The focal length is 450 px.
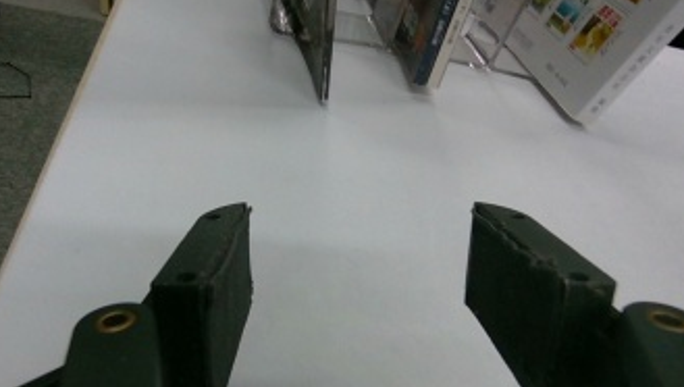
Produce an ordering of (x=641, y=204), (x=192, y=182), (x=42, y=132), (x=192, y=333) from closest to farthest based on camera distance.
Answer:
(x=192, y=333) < (x=192, y=182) < (x=641, y=204) < (x=42, y=132)

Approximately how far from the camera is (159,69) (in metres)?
0.220

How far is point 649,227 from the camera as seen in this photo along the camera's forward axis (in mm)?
249

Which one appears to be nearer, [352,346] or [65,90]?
[352,346]

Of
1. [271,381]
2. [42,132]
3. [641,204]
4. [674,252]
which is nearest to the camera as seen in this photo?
[271,381]

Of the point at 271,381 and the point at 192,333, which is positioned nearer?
the point at 192,333

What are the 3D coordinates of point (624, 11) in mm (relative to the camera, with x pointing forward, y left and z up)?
(285, -173, 111)

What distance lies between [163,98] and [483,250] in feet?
0.545

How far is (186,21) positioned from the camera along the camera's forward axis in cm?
26.2

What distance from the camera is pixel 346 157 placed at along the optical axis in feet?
0.702

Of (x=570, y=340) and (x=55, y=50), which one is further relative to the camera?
(x=55, y=50)

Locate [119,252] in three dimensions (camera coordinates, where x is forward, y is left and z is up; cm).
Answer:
(14.3, 7.2, -1.9)

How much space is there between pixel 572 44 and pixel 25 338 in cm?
34.4

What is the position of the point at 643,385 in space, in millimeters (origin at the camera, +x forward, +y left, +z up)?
(57, -38, -24)

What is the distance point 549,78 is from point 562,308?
0.298 meters

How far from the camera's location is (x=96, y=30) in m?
1.413

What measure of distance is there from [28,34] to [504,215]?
5.272 ft

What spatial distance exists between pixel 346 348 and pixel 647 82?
0.430 metres

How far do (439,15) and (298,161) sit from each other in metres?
0.117

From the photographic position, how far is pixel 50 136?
104.2 centimetres

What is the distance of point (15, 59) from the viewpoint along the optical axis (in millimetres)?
1199

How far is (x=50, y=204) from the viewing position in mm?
148

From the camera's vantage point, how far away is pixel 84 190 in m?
0.156
